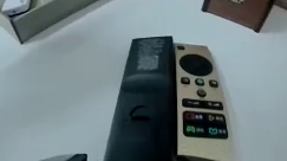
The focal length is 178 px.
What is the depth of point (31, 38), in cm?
24.1
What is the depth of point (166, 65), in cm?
16.3
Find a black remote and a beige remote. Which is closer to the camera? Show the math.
Black remote: pixel (138, 126), depth ≈ 11.7 cm
Beige remote: pixel (201, 104), depth ≈ 14.0 cm
Depths: 11.7 < 14.0
Closer to the camera: black remote
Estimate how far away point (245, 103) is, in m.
0.164
